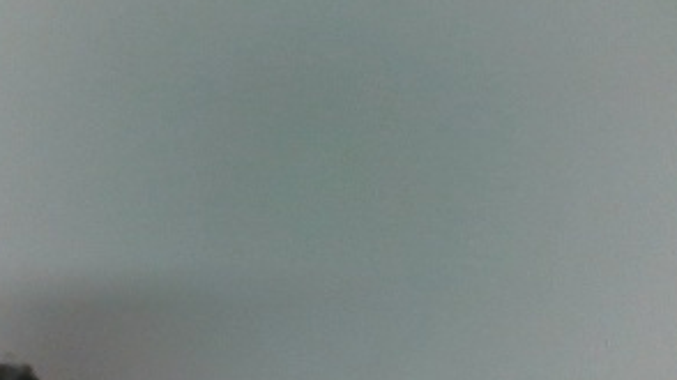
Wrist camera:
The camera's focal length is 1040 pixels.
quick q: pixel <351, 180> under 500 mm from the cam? yes
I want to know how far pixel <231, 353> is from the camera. 276 mm
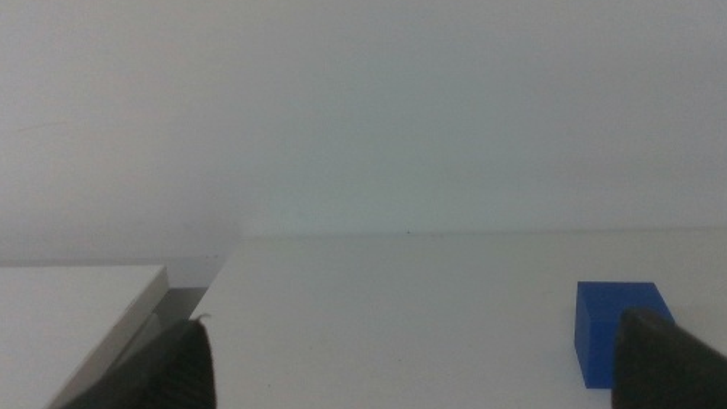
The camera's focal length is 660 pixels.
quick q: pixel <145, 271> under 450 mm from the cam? no
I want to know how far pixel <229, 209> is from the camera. 657 mm
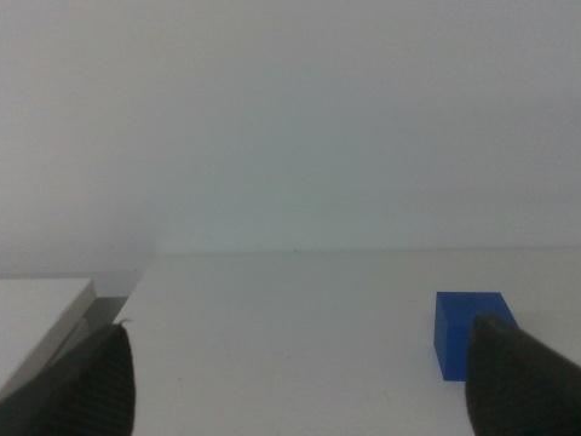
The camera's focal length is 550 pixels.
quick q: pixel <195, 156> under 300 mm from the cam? no
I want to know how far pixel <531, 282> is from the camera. 561 mm
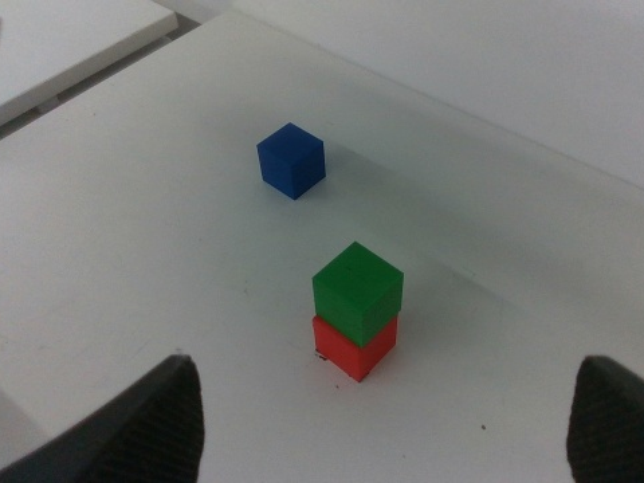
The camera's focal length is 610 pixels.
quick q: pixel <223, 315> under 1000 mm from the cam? yes
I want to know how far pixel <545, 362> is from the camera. 514 mm
